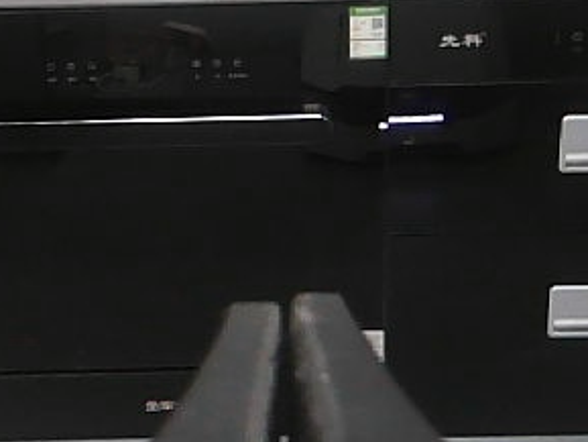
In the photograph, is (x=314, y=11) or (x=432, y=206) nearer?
(x=314, y=11)

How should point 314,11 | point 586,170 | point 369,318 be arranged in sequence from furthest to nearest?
point 369,318 > point 586,170 > point 314,11

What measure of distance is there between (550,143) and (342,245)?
284mm

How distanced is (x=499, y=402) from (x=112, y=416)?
521 mm

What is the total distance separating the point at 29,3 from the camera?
1143 mm

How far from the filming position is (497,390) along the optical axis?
1.40 m

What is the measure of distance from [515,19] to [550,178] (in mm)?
210

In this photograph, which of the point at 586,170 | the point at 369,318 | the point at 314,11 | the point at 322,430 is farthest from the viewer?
the point at 369,318

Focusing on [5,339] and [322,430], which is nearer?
[322,430]

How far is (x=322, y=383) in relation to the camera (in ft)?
0.32

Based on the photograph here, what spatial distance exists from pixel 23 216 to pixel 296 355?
3.946ft

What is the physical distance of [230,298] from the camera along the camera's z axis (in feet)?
4.34

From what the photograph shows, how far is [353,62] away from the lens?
1183 millimetres

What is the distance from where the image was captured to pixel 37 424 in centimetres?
141.5

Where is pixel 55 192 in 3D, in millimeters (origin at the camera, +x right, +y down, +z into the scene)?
(-293, -35, 1247)

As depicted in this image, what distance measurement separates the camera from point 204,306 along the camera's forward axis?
1329 mm

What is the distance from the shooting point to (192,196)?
4.118ft

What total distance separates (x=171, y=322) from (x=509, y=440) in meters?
0.49

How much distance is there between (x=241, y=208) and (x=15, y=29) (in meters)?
0.35

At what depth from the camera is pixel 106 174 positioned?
1237 millimetres

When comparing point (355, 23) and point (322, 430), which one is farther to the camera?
point (355, 23)

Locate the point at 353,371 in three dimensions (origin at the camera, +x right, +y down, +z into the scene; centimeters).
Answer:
(0.6, 1.4, 10.1)

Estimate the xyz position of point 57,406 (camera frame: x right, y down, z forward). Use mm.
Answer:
(-318, 247, 1400)
